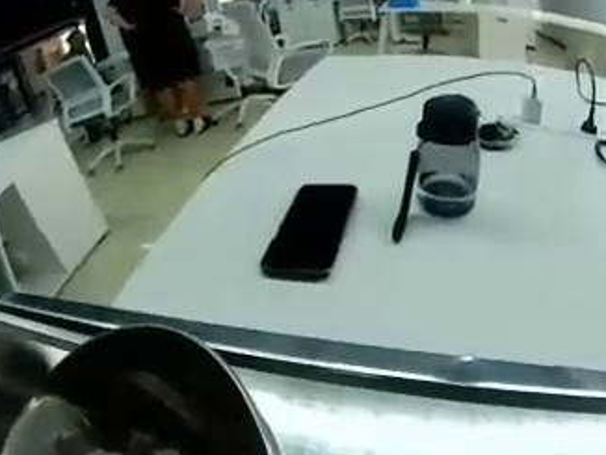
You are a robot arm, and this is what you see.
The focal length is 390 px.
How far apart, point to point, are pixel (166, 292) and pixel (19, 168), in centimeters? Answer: 159.6 cm
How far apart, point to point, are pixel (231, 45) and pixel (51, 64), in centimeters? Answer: 341.5 cm
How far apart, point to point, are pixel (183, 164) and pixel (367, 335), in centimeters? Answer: 247.0 cm
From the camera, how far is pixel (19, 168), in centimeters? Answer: 145.5 cm
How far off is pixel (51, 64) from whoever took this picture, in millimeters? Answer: 4180 mm
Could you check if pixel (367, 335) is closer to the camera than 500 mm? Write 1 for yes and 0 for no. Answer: 1
